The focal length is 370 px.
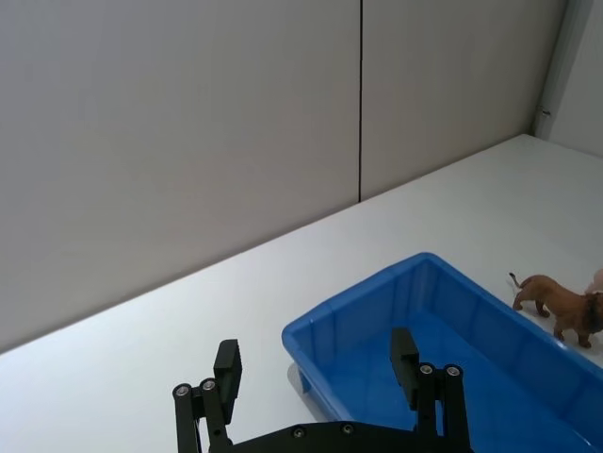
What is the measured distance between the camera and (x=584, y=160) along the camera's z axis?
0.65 meters

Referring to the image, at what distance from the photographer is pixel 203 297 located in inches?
16.66

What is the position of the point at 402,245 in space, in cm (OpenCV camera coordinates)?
(13.2, 3.3, 49.2)

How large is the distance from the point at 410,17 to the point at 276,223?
1.064ft

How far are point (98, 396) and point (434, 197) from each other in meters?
0.50

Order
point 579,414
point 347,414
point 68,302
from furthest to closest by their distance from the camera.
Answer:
1. point 68,302
2. point 579,414
3. point 347,414

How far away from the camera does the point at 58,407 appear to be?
32.3cm

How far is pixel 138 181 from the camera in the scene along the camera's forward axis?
0.39 metres

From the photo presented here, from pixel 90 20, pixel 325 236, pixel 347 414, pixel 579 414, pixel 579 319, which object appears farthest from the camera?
pixel 325 236

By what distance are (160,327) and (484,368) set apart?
321mm

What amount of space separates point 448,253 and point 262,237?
0.24 metres

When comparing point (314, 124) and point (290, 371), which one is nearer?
point (290, 371)

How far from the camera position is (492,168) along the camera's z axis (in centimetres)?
64.7

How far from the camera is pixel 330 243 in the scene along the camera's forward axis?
0.50m

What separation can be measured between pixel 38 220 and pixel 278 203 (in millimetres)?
267

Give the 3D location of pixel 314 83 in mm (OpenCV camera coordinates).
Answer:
(13, -167, 451)

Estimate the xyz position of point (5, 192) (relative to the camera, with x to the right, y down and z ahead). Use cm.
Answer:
(-26.4, -2.6, 32.5)

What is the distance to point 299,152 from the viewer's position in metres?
0.48

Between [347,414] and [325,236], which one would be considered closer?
[347,414]

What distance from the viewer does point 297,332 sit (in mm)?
300

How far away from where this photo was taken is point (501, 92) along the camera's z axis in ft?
2.15

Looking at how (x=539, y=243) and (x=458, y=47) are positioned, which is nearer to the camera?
(x=539, y=243)

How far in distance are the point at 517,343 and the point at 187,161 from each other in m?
0.36
